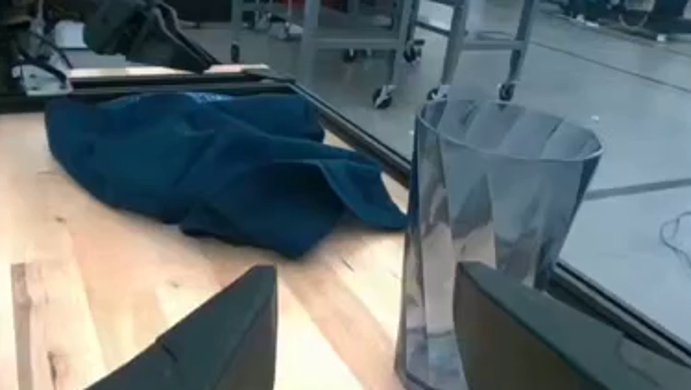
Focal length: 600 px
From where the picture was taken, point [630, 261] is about 229.0 cm away.
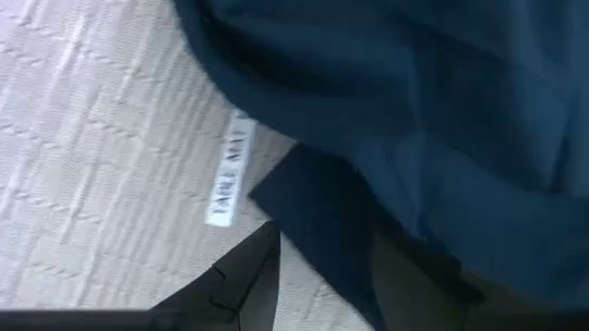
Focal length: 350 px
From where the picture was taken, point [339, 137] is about 13.5 cm away.
